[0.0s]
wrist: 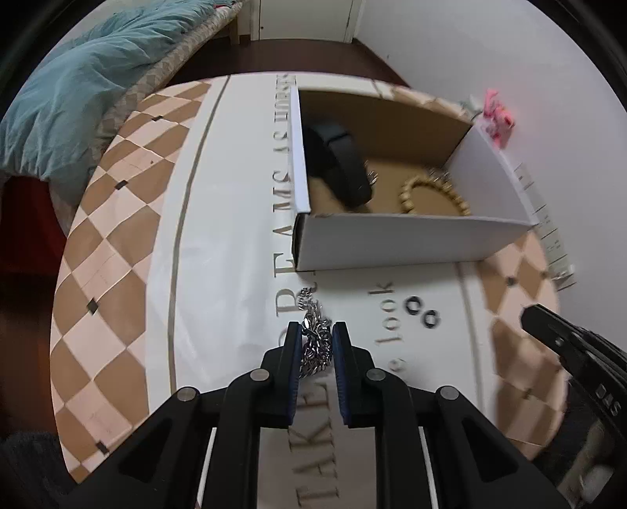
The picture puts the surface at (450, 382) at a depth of 0.145 m.
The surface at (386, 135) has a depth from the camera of 0.190 m.
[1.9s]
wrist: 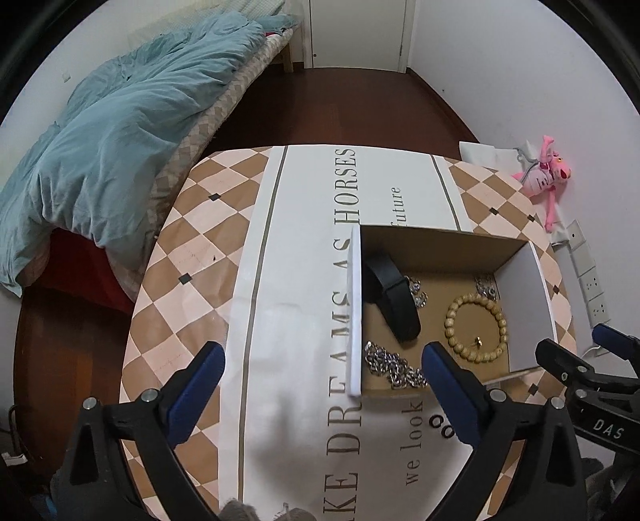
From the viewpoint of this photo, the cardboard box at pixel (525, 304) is 0.177 m away.
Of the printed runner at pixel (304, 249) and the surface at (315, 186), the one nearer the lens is the printed runner at pixel (304, 249).
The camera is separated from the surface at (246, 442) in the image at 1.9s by 0.168 m.
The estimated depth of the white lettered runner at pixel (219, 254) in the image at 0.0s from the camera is 0.162 m.
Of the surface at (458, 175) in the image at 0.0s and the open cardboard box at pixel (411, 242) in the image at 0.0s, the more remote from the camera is the surface at (458, 175) in the image at 0.0s.
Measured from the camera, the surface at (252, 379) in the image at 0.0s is 0.071 m away.
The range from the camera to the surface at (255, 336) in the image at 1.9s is 0.213 m.
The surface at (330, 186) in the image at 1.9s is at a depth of 0.295 m.
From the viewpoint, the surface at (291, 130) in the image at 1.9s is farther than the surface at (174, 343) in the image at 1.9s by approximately 0.903 m.
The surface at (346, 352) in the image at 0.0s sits 0.088 m from the camera.
